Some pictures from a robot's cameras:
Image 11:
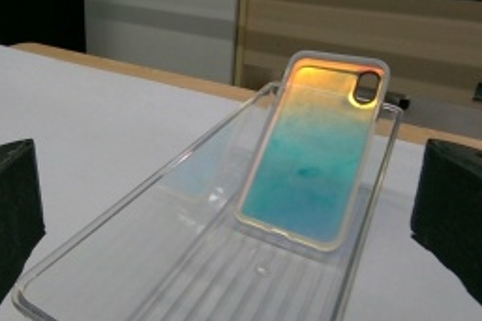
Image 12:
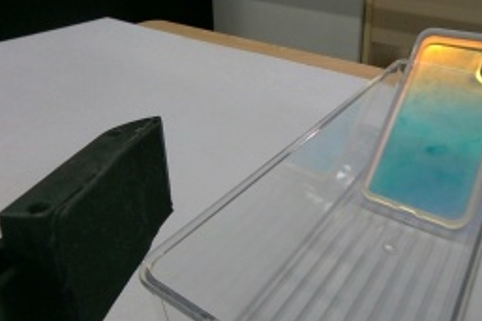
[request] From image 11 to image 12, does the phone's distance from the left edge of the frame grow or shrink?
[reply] Grow.
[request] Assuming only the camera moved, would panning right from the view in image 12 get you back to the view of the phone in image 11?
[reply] Yes.
